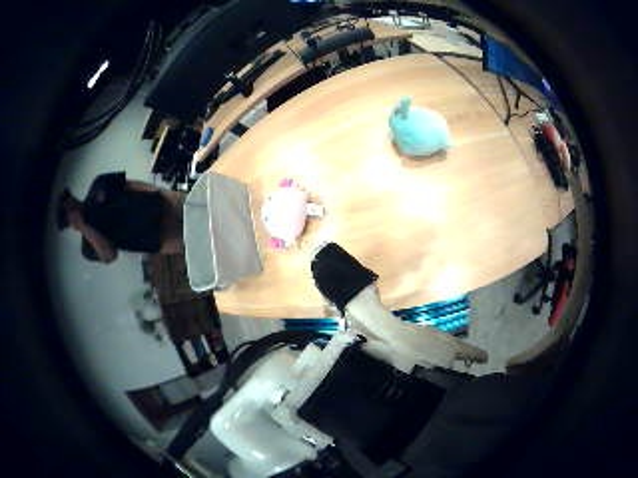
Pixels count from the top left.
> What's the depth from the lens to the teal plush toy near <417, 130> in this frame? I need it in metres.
About 0.202 m
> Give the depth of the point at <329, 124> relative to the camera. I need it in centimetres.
About 37.3 cm
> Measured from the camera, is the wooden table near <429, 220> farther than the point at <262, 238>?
No
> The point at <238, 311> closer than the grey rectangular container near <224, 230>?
No
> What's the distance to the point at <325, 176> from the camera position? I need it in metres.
About 0.375 m
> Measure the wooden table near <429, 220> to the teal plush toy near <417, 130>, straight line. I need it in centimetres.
About 17.8 cm
